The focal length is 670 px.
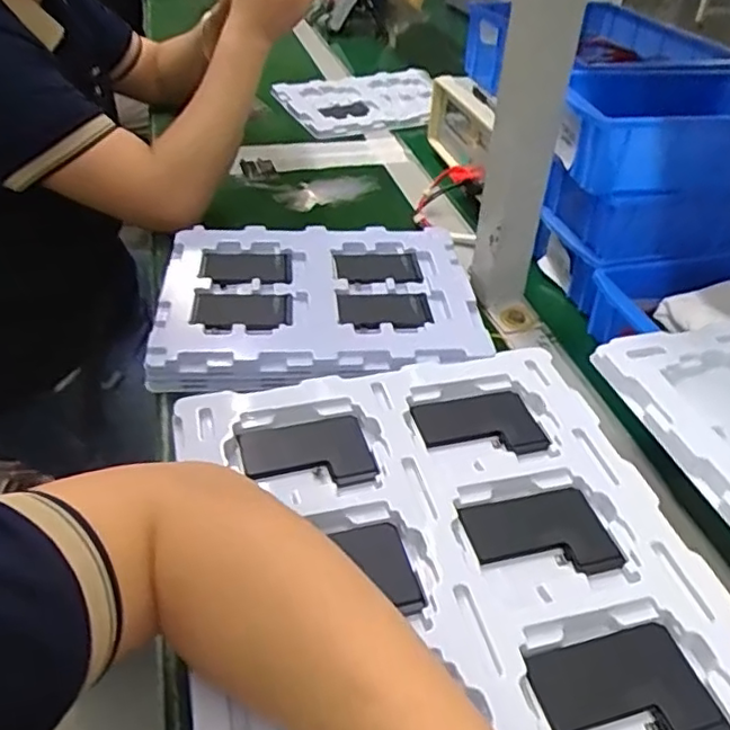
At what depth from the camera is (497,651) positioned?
1.070ft

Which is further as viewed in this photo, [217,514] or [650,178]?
[650,178]

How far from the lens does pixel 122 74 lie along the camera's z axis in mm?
915

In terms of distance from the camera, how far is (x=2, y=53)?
1.976ft

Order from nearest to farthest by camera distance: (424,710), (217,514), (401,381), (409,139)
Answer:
(424,710) < (217,514) < (401,381) < (409,139)

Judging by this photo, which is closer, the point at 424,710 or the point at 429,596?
the point at 424,710

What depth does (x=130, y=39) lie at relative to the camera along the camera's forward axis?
0.886m

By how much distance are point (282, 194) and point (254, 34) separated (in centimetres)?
17.3

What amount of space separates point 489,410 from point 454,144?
0.646 metres

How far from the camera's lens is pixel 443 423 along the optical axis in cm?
45.6

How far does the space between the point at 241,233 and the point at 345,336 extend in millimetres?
184

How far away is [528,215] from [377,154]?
0.360m

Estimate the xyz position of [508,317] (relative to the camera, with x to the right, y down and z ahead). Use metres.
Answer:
(0.133, -0.044, 0.617)

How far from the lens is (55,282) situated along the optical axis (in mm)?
784

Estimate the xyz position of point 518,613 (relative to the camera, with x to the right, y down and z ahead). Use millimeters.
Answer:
(79, 128, 343)

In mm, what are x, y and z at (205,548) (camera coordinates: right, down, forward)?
(-68, 78, 286)

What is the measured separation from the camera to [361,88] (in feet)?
3.521

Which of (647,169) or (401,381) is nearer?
(401,381)

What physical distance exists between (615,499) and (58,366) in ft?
2.425

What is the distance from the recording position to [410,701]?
24.2cm

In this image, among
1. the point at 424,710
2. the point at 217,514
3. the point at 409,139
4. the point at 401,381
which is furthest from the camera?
the point at 409,139

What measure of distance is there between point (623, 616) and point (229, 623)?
20.5 centimetres

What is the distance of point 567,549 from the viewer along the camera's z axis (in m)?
0.383
